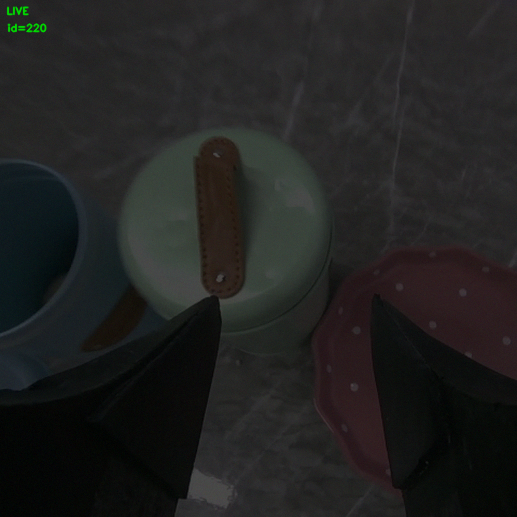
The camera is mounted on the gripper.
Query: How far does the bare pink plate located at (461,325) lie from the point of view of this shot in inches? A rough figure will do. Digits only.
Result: 13
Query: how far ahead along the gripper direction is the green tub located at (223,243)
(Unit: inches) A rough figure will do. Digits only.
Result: 2
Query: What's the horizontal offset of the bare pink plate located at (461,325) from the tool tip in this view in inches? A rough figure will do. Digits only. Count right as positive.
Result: +5
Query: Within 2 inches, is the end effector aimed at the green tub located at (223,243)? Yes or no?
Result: Yes
